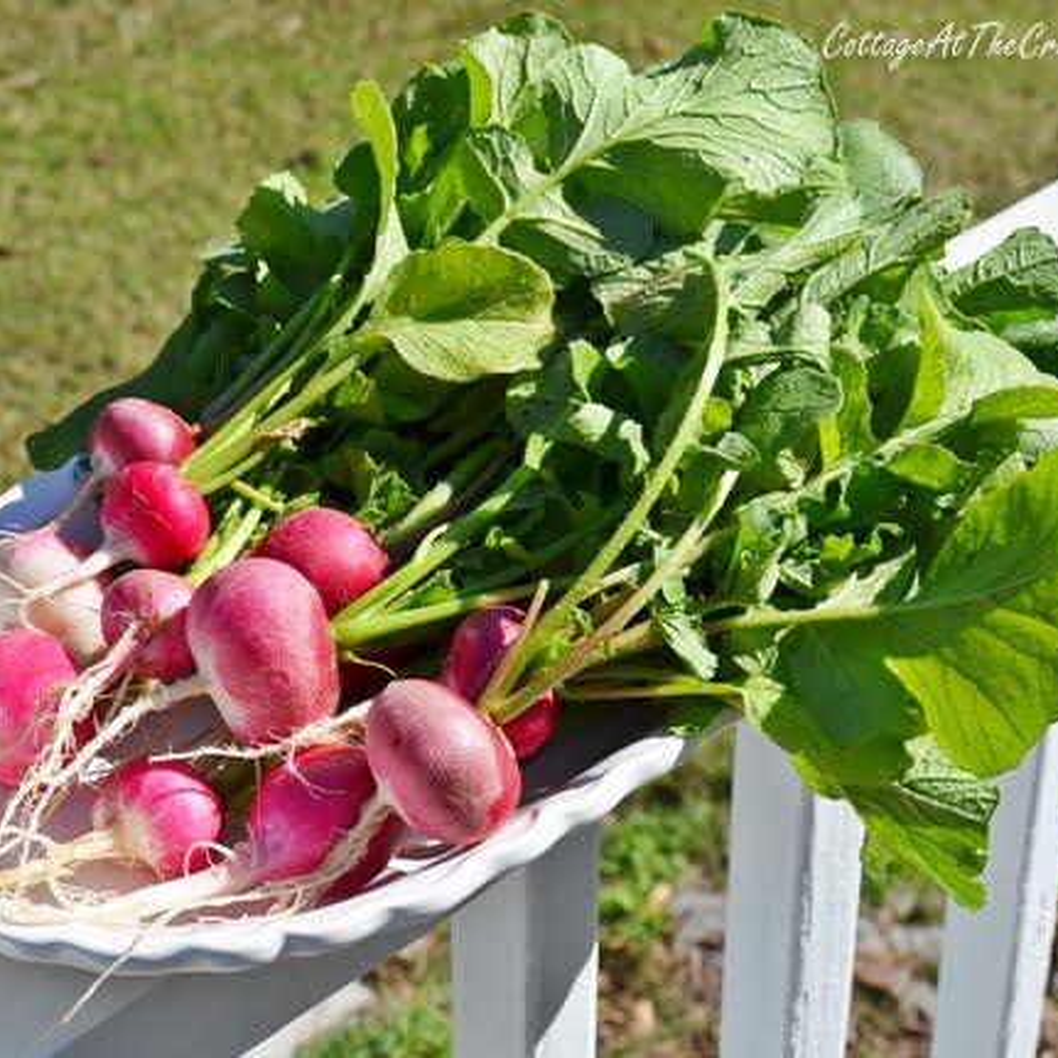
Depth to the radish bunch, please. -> 83.6 centimeters
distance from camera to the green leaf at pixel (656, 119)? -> 88.1 centimeters
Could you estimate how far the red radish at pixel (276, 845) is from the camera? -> 77.3 centimeters
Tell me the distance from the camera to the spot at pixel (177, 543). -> 85.6 centimeters
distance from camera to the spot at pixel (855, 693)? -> 79.2 centimeters
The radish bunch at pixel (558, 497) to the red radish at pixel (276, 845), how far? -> 13.9 centimeters
